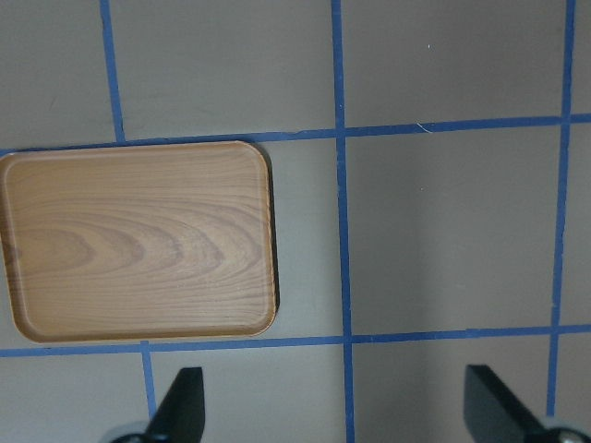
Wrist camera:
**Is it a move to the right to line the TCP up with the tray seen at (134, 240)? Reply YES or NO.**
NO

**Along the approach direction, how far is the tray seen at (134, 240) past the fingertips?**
The tray seen at (134, 240): 0.332 metres.

